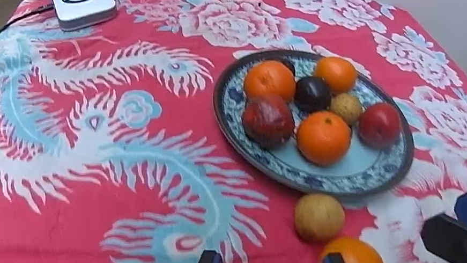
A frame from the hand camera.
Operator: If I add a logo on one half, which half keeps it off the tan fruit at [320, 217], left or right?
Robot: Left.
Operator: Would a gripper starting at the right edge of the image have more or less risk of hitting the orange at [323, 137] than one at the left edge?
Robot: More.
